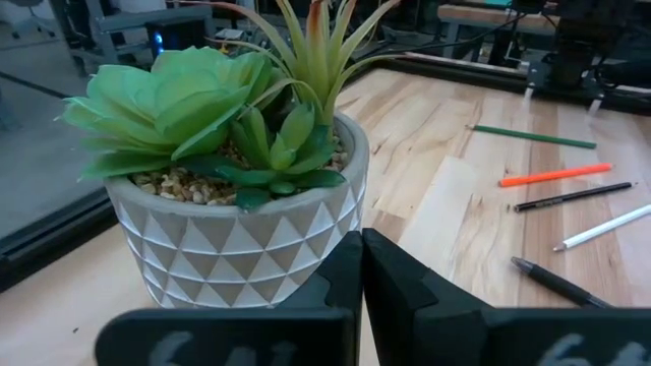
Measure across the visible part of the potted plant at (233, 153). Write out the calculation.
True span ≈ 11.9 cm
Endpoints: (100, 153), (368, 153)
Span in pixels = 368 − 100 = 268 px
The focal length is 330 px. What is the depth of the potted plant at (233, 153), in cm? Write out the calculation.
Distance = focal length × true span ÷ span in pixels = 330 × 11.9 ÷ 268 = 14.7 cm
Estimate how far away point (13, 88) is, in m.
2.869
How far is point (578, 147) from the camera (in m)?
0.453
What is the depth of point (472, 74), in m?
0.667
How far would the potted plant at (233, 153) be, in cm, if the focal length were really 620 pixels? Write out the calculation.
Distance = focal length × true span ÷ span in pixels = 620 × 11.9 ÷ 268 = 27.5 cm
